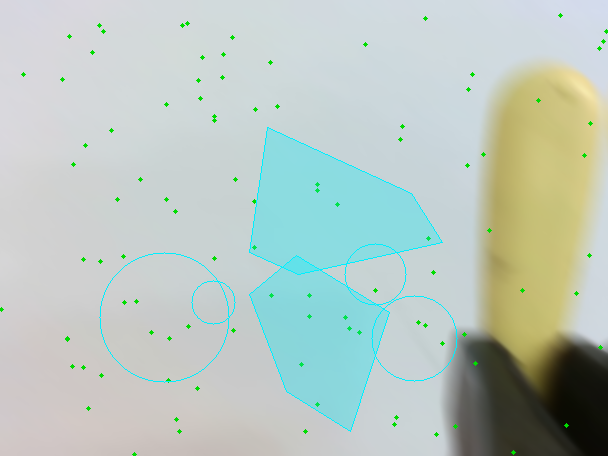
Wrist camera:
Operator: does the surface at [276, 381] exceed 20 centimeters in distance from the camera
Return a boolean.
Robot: true
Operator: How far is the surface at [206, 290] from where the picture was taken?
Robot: 25.0 centimeters
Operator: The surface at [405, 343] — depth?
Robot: 32.5 centimeters
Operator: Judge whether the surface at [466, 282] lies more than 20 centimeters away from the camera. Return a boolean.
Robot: true
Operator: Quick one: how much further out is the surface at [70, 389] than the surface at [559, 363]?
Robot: 13.2 centimeters
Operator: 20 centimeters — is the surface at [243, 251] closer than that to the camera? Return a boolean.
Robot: false
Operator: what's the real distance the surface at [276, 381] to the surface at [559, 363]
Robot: 19.5 centimeters
